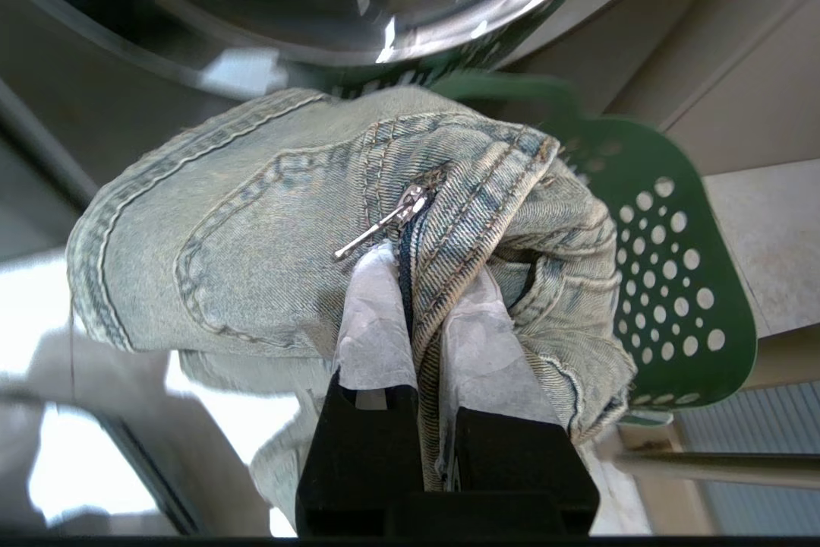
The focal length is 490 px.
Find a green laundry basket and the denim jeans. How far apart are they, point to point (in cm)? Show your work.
Green laundry basket: at (685, 321), depth ≈ 47.6 cm
Denim jeans: at (206, 278), depth ≈ 15.9 cm
Difference in the image plane ≈ 35.9 cm
Depth difference = 47.6 − 15.9 = 31.7 cm
Straight-line distance = √(difference in the image plane² + depth difference²) = √(35.9² + 31.7²) = 47.9 cm
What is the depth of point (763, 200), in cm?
84.0
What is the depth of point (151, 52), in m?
0.36
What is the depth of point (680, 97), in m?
0.57
